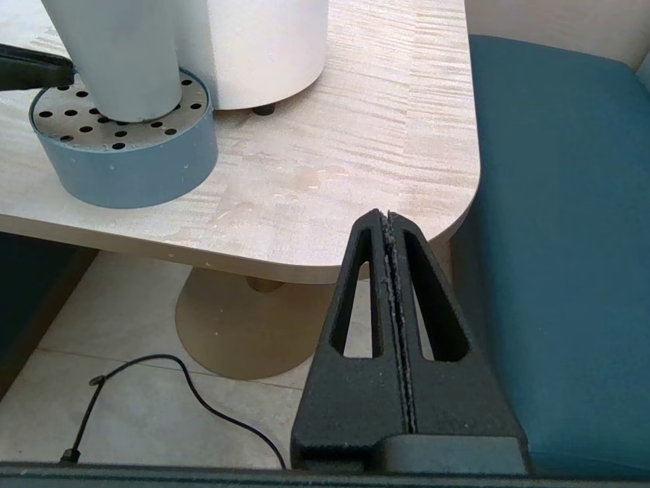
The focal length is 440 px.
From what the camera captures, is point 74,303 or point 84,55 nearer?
point 84,55

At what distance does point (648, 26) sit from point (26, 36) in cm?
140.9

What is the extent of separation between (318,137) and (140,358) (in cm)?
78.7

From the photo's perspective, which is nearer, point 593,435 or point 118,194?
point 118,194

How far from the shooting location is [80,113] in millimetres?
305

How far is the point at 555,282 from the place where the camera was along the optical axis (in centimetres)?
63.0

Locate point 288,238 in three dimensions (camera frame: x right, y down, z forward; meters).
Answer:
(-0.024, -0.004, 0.297)

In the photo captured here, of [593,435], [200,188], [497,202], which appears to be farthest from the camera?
[497,202]

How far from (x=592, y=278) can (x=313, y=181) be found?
0.518 metres

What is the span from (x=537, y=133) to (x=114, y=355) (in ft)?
3.326

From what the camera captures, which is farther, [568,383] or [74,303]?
[74,303]

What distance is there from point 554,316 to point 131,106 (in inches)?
22.46

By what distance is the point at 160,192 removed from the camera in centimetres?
30.8

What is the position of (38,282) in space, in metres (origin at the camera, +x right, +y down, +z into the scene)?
(-0.592, 0.081, 0.922)

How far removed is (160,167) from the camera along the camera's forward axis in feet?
0.970

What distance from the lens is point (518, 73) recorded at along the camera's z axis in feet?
3.390

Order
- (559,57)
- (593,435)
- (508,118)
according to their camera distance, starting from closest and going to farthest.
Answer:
(593,435) → (508,118) → (559,57)

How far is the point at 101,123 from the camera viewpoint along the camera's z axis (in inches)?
12.00

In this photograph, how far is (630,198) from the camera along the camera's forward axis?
0.753 m

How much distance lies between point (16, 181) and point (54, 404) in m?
0.755

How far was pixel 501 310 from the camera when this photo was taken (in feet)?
2.005

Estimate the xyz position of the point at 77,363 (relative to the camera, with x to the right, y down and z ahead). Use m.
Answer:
(-0.530, 0.256, 0.953)

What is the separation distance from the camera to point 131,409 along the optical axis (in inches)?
35.21
